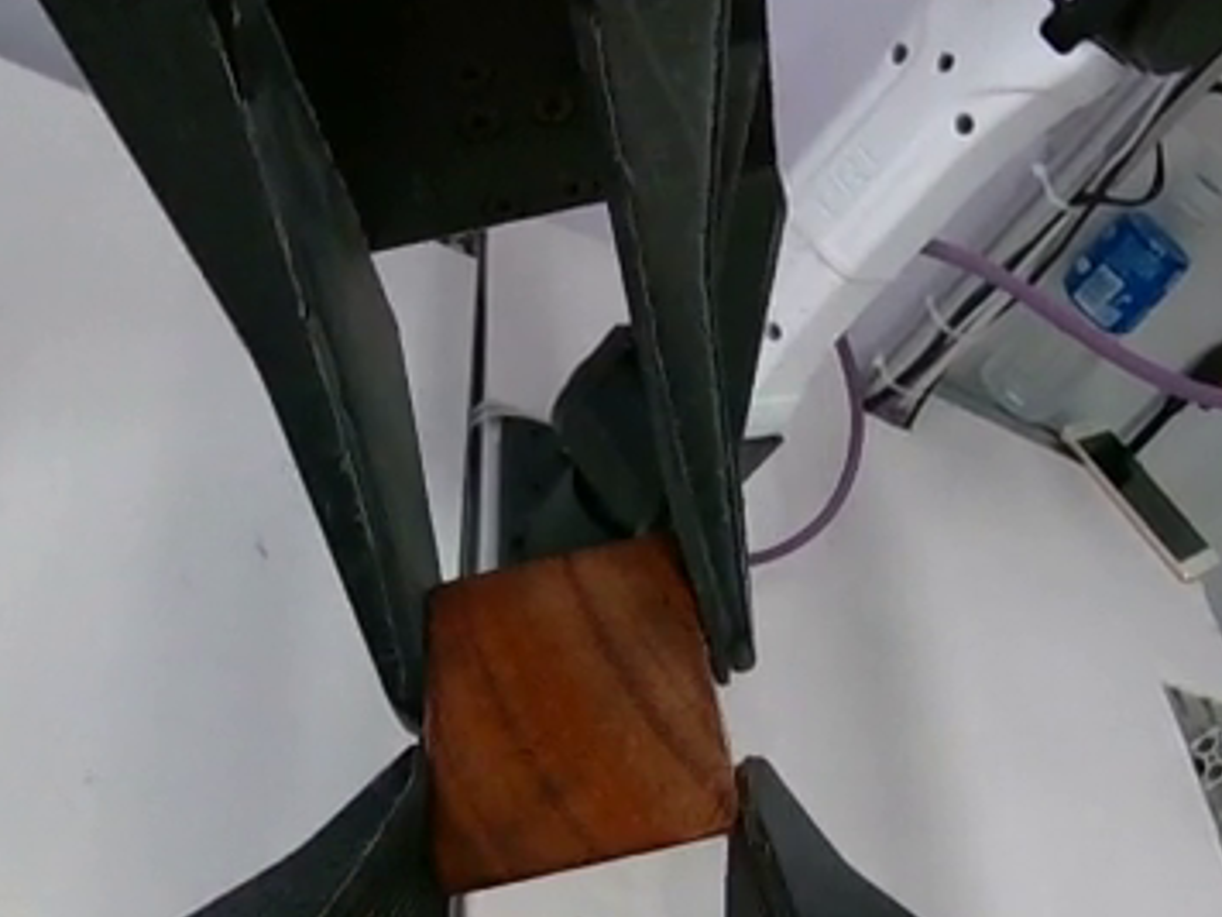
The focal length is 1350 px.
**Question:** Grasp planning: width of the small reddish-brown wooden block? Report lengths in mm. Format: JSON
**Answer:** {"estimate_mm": 30}

